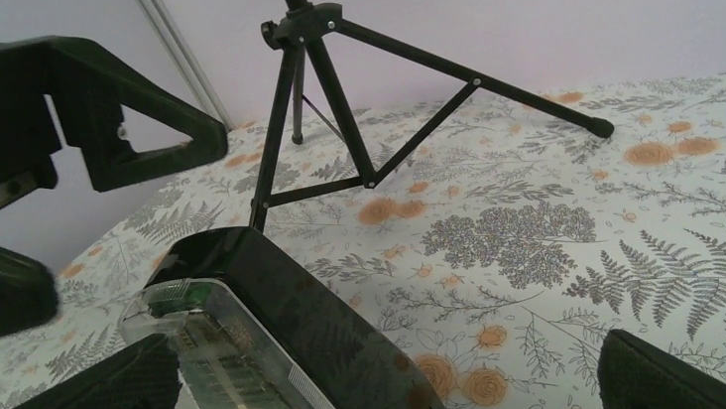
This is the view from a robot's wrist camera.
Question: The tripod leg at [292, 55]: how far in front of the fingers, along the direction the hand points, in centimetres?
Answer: That'd be 32.1 cm.

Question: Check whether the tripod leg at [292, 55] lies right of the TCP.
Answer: no

